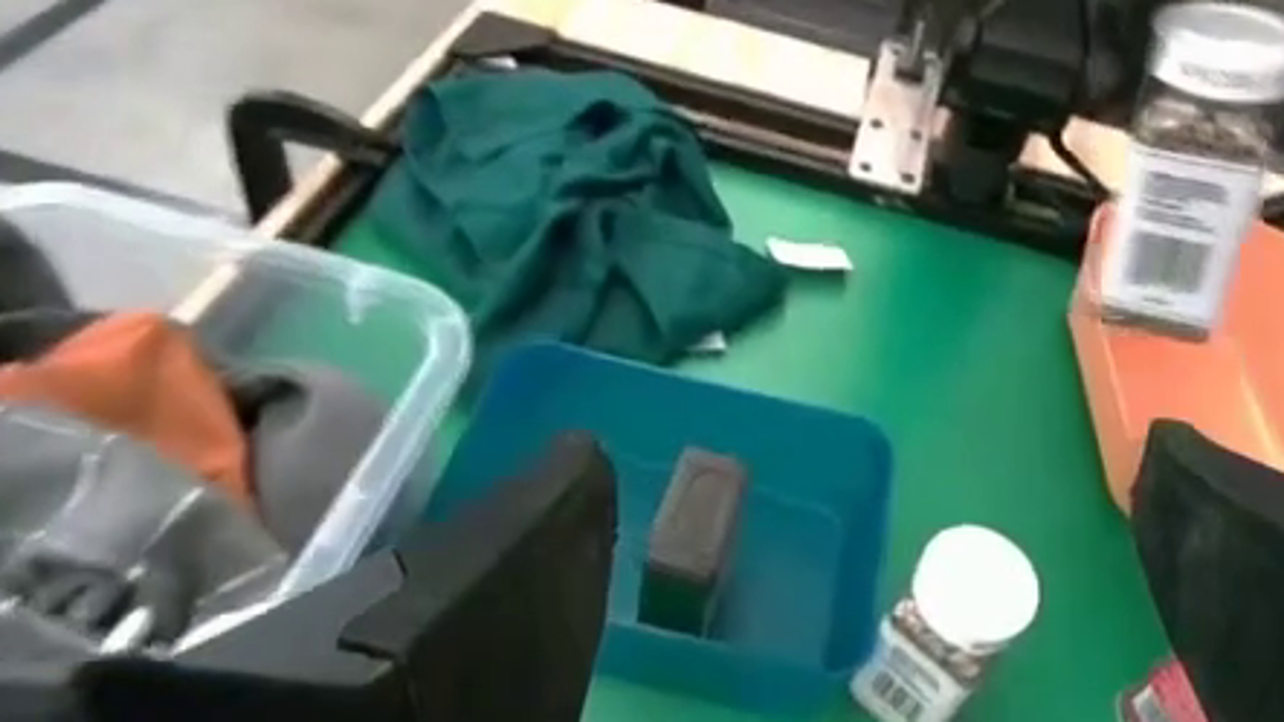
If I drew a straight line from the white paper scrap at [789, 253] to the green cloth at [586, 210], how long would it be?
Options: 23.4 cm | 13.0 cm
13.0 cm
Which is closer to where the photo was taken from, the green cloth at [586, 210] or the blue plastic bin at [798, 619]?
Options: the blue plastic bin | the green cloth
the blue plastic bin
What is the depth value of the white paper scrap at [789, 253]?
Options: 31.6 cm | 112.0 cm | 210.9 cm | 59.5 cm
59.5 cm
